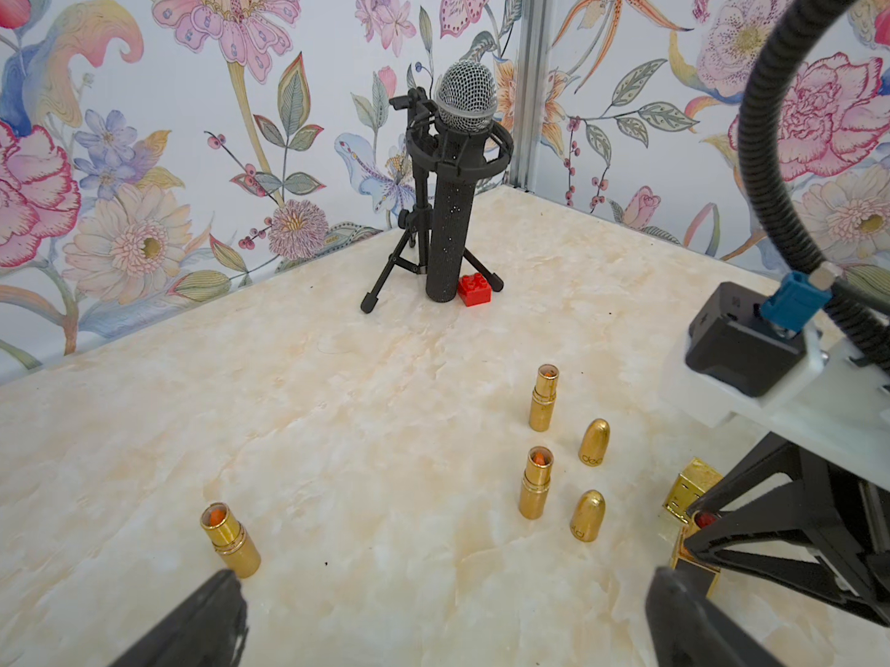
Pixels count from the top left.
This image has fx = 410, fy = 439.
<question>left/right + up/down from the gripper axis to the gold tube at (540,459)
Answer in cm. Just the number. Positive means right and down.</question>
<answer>[6.3, 9.3]</answer>
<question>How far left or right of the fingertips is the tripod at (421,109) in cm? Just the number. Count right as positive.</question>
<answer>-2.4</answer>
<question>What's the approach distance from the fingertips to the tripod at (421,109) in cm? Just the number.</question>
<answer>40.1</answer>
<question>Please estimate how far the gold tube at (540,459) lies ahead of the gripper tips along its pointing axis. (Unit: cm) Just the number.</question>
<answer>15.6</answer>
